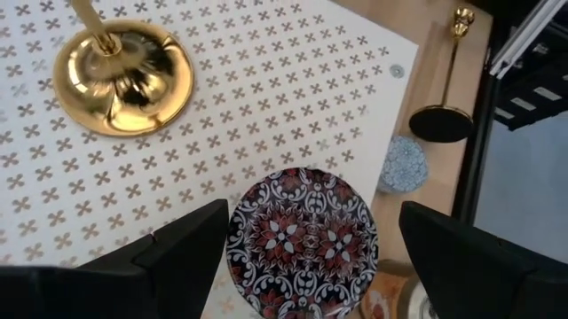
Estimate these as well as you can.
sideways offset of the gold candle stick holder at [122, 70] from fingertips:
92 mm to the left.
side offset the patterned disc:
4 mm to the left.
fingertip plane to the gold candle stick holder at [122, 70]:
52 mm.
